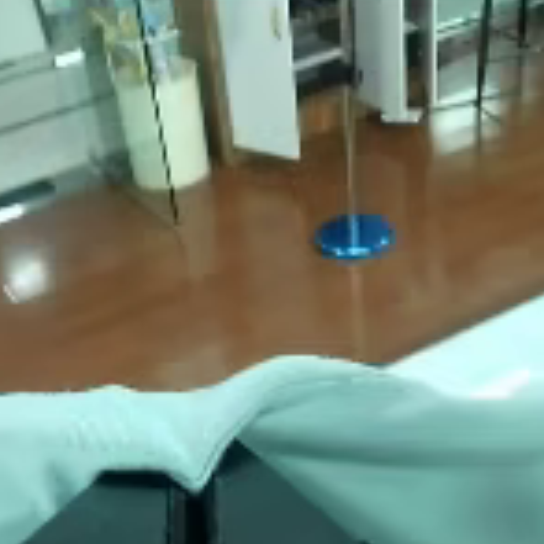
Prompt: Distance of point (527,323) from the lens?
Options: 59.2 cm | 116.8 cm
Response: 116.8 cm

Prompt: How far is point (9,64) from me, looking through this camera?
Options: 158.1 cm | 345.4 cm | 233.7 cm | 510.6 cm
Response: 233.7 cm

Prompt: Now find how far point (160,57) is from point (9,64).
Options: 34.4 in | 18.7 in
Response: 18.7 in

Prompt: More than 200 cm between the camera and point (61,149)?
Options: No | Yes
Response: Yes

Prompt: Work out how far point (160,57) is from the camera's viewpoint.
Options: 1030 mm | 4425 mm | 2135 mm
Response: 2135 mm

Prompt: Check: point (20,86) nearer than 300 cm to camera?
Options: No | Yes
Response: Yes

